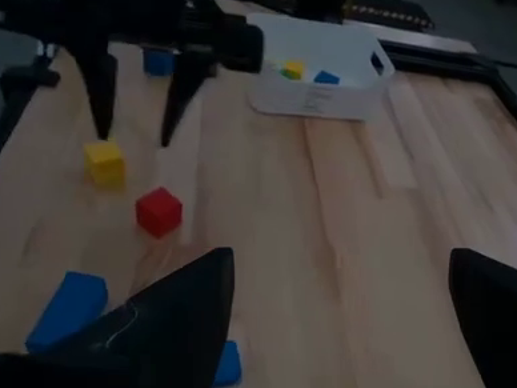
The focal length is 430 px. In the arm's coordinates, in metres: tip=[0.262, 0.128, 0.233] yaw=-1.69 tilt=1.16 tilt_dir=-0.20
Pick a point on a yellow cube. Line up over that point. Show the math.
Yellow cube: at (103, 160)
Spot straight below the gripper: below the picture
Offset right in the picture ≈ -0.168 m
Offset up in the picture ≈ 0.255 m
Picture right, in the arm's axes = (cos(yaw), sin(yaw)) = (cos(-1.69), sin(-1.69)) = (-0.119, -0.993)
Picture up, in the arm's axes = (-sin(yaw), cos(yaw)) = (0.993, -0.119)
Move = offset right × picture right + offset up × picture up = -0.168 × (-0.119, -0.993) + 0.255 × (0.993, -0.119) = (0.273, 0.136) m
New position = tip + move = (0.262, 0.128) + (0.273, 0.136) = (0.535, 0.264) m
Distance to move = √(0.273² + 0.136²) = 0.305 m
Lined up already (within 0.02 m)? 0.305 ≥ 0.02, so no
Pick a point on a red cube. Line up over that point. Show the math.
Red cube: at (157, 210)
Spot straight below the gripper: below the picture
Offset right in the picture ≈ -0.103 m
Offset up in the picture ≈ 0.202 m
Picture right, in the arm's axes = (cos(yaw), sin(yaw)) = (cos(-1.69), sin(-1.69)) = (-0.119, -0.993)
Picture up, in the arm's axes = (-sin(yaw), cos(yaw)) = (0.993, -0.119)
Move = offset right × picture right + offset up × picture up = -0.103 × (-0.119, -0.993) + 0.202 × (0.993, -0.119) = (0.213, 0.078) m
New position = tip + move = (0.262, 0.128) + (0.213, 0.078) = (0.475, 0.206) m
Distance to move = √(0.213² + 0.078²) = 0.227 m
Lined up already (within 0.02 m)? 0.227 ≥ 0.02, so no
